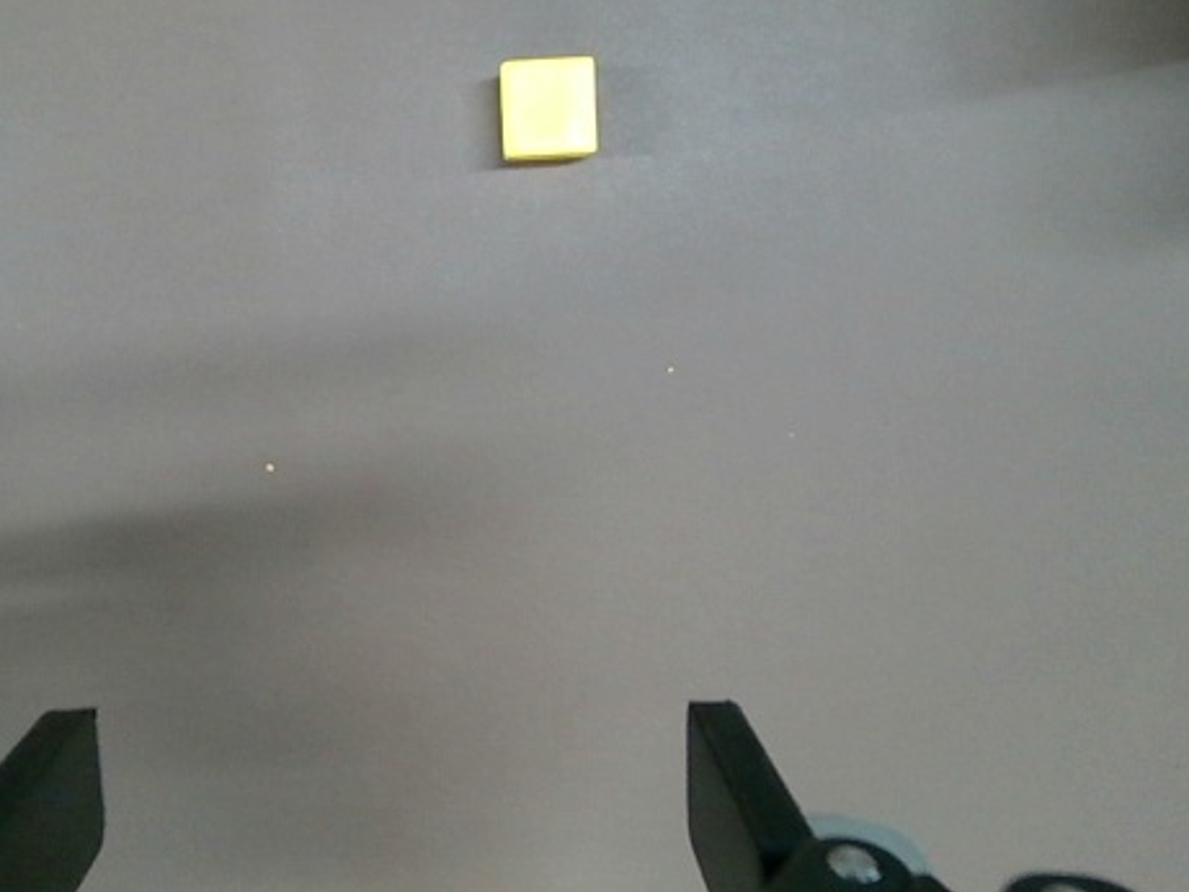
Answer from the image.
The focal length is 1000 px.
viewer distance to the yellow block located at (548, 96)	514 mm
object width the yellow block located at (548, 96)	46 mm
